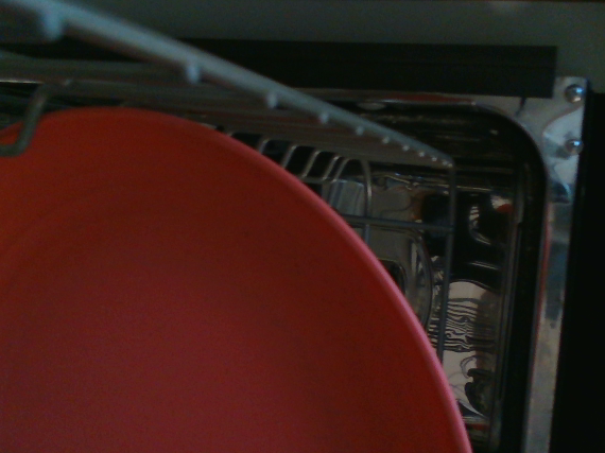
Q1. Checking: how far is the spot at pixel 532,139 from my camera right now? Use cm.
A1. About 32.2 cm from the camera.

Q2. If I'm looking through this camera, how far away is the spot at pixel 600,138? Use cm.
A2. The camera is 31.4 cm from the spot at pixel 600,138.

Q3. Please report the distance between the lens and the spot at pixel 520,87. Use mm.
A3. Around 317 mm.

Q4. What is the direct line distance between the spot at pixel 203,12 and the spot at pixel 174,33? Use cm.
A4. Looks like 2.3 cm.

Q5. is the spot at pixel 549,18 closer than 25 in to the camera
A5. Yes.

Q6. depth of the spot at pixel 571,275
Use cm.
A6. The depth is 32.3 cm.

